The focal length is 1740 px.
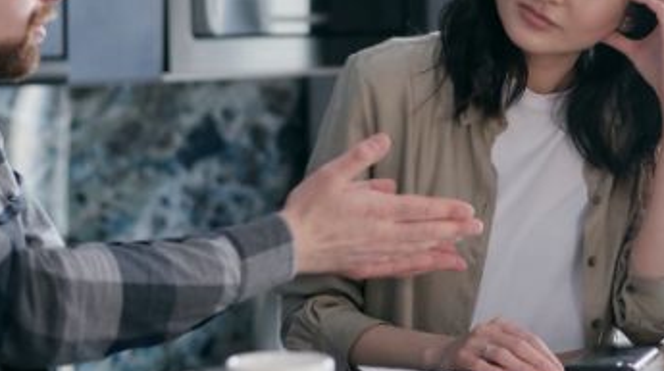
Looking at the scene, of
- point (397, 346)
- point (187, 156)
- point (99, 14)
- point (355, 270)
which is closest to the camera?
point (355, 270)

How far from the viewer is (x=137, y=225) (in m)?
3.83

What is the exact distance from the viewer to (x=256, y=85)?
13.1 ft

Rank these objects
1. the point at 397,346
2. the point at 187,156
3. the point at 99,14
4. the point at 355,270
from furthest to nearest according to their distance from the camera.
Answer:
the point at 187,156 → the point at 99,14 → the point at 397,346 → the point at 355,270

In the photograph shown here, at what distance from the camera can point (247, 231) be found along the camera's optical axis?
5.50ft

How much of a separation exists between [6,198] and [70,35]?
1.41m

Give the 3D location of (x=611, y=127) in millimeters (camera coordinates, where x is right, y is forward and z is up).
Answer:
(374, 2366, 78)

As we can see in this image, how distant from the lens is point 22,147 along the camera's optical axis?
11.7ft

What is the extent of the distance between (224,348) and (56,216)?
1.86ft

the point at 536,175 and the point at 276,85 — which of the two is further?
the point at 276,85

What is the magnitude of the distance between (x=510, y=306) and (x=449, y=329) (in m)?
0.09

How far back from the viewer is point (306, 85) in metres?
4.08

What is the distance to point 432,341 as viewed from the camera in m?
2.07

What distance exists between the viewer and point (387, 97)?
7.64 ft

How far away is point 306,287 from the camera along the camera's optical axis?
223cm

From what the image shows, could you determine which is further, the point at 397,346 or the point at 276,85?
the point at 276,85

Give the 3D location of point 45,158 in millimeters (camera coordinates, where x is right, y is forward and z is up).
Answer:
(-599, 3623, 56)

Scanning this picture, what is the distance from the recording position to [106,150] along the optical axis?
3760 mm

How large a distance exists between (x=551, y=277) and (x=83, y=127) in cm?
163

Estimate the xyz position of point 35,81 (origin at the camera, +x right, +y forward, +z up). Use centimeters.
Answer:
(-56, 325, 20)

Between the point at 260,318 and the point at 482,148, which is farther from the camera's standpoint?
the point at 260,318

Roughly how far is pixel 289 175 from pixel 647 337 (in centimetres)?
194

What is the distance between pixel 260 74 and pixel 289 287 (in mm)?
1368
